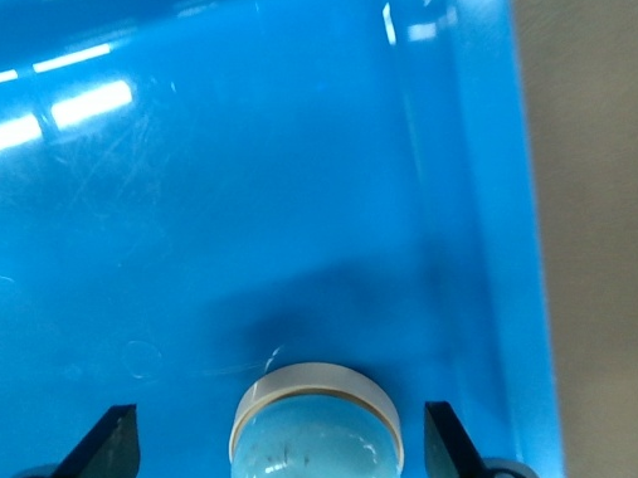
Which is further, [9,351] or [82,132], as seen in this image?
[9,351]

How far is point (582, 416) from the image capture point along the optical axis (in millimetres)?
186

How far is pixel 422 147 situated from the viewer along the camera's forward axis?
14.9 cm

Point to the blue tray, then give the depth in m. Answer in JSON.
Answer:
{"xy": [481, 183], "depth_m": 0.126}

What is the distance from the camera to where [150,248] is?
16.6 centimetres

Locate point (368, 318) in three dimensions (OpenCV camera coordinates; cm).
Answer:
(1.7, 2.8, 17.2)

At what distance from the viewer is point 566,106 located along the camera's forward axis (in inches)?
5.83

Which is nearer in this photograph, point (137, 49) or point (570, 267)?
point (137, 49)

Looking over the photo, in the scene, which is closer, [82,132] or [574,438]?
[82,132]

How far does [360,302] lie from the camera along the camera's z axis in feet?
0.558

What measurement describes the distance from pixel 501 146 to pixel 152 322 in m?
0.131

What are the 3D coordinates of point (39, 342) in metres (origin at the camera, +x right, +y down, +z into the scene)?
(-0.105, 0.039, 0.181)

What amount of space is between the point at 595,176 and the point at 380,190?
0.069 metres

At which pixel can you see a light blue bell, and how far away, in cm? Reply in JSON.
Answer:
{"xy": [315, 447], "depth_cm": 15.4}

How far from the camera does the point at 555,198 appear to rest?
0.517 feet

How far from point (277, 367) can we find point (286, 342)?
11 millimetres

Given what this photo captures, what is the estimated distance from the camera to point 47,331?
17.9 centimetres

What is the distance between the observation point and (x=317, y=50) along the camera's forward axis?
0.143 metres

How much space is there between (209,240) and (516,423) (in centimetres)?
11.4
